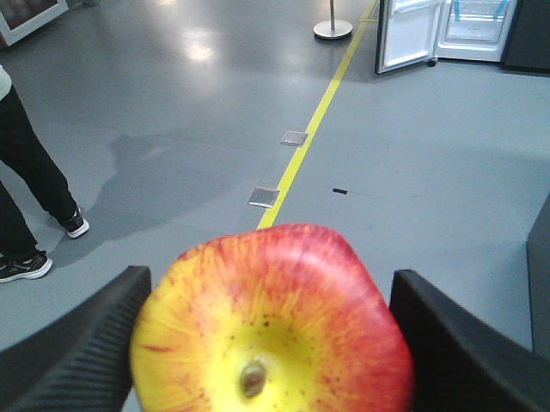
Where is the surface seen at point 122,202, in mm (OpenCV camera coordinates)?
(-680, 49, 1918)

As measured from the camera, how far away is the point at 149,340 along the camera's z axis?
9.8cm

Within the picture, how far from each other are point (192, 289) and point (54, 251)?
1.878m

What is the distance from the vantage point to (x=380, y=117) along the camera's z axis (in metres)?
2.213

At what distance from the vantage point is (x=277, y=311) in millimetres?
101

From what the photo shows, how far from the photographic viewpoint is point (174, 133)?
2288mm

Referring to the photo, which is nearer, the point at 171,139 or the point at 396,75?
the point at 171,139

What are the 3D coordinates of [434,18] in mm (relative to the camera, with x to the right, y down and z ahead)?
(873, -946, 2320)

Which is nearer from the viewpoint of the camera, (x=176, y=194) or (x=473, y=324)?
(x=473, y=324)

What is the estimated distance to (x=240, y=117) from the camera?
7.685 feet

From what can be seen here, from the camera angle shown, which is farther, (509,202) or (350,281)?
(509,202)

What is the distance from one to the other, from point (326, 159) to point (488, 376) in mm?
1958

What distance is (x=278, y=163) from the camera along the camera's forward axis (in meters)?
2.016

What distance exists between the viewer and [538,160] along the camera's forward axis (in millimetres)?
1865

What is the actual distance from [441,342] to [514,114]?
237.9cm

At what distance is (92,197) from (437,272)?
4.954 ft

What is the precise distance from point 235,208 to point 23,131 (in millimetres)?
823

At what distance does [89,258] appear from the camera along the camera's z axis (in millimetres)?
1699

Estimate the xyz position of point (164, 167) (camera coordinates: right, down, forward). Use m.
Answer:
(-0.533, -0.120, 2.079)

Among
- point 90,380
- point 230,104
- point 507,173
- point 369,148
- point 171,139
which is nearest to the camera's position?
point 90,380

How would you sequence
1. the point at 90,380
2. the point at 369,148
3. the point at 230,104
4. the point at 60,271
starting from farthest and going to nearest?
the point at 230,104 > the point at 369,148 > the point at 60,271 > the point at 90,380

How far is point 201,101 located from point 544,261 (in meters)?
1.885

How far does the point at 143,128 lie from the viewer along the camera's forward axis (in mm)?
2351
